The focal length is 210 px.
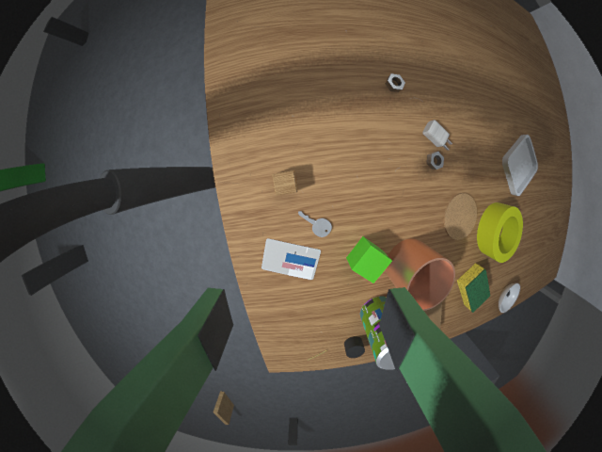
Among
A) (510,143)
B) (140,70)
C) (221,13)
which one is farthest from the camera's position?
(140,70)

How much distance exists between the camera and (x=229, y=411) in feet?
5.30

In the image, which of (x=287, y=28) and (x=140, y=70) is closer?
(x=287, y=28)

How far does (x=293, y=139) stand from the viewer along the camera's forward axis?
280 millimetres

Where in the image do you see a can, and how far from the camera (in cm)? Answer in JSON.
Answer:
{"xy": [373, 331], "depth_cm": 27.4}

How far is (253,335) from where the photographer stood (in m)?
1.43

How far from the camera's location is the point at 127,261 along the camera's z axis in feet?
4.28

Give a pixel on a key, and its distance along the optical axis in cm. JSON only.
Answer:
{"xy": [318, 225], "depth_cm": 30.8}

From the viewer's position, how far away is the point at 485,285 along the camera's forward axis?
11.82 inches

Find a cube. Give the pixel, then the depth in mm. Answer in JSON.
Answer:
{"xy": [285, 183], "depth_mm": 268}

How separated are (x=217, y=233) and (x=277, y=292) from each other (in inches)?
39.49

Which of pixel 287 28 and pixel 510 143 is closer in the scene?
pixel 287 28

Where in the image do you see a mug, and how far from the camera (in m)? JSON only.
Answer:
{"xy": [428, 278], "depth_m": 0.304}

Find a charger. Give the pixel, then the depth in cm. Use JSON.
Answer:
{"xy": [436, 134], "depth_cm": 24.9}

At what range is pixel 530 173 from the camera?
263 mm

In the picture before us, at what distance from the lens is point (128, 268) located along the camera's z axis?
132.1cm

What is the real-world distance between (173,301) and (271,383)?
1193mm

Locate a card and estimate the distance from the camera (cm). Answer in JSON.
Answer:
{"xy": [290, 259], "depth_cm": 32.5}

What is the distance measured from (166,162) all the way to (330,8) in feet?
4.21

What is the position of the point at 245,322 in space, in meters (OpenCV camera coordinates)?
(-0.406, 0.712, 1.395)

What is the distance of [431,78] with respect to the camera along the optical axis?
9.57 inches

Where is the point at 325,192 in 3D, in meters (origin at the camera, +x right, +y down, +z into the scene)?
(0.036, -0.048, 0.299)

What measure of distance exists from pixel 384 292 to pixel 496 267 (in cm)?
30.8
